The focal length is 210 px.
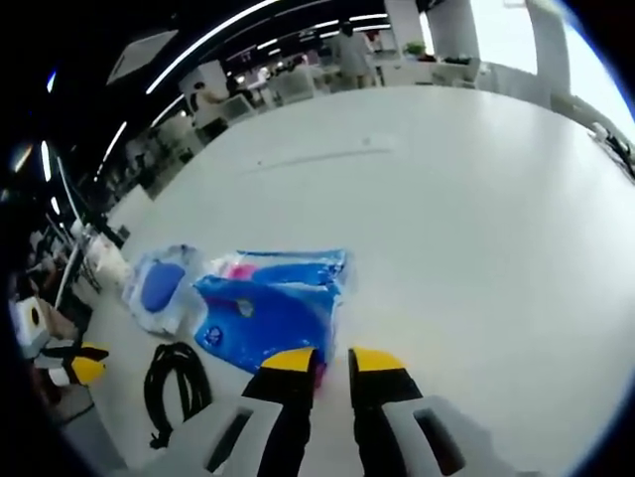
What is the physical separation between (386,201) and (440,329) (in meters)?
0.138

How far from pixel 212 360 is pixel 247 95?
2.952 metres

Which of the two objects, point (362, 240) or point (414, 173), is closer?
point (362, 240)

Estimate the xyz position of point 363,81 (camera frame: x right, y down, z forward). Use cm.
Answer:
(43.9, -201.2, 194.6)

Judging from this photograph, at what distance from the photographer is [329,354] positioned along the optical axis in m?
0.126

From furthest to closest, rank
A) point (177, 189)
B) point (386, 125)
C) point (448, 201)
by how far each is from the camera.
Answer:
1. point (177, 189)
2. point (386, 125)
3. point (448, 201)

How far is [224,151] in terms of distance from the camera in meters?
0.549

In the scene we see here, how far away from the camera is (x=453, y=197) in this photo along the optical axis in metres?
0.189

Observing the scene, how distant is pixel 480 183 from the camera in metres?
0.190

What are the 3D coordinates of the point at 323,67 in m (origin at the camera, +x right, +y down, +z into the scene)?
(-0.046, -2.334, 1.975)

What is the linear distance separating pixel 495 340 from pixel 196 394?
9.19 inches

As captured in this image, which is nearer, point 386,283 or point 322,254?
point 386,283

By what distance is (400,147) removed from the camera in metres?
0.276

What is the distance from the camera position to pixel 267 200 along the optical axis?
275 millimetres

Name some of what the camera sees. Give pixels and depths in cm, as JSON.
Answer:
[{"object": "blue packet", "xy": [268, 308], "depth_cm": 15.2}]

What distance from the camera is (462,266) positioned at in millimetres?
142

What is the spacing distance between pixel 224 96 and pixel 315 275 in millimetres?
3126

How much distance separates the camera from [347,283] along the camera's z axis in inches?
6.47
